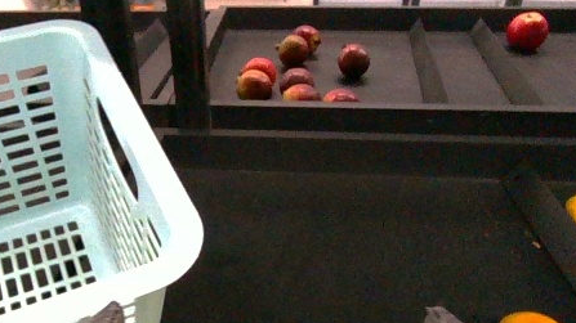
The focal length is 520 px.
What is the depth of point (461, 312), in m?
0.639
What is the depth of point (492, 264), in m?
0.714
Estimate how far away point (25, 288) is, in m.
0.480
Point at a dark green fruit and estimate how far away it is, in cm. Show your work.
Pixel: (295, 50)
Edge pixels: (282, 61), (304, 39)
Size in pixels = sqrt((304 - 282)^2 + (61 - 39)^2) = 31 px
Real size ≈ 7.6 cm
Depth = focal length * real size / size in pixels = 520 * 7.6 / 31 = 127.5 cm
